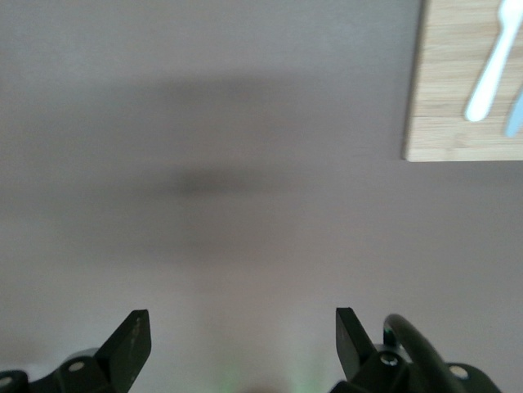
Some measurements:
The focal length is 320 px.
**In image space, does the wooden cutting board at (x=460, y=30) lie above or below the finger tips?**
Above.

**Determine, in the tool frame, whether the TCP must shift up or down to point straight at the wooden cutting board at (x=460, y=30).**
Up.

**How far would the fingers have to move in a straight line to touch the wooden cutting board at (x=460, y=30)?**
0.357 meters.

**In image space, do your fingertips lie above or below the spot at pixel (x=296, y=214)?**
Below.

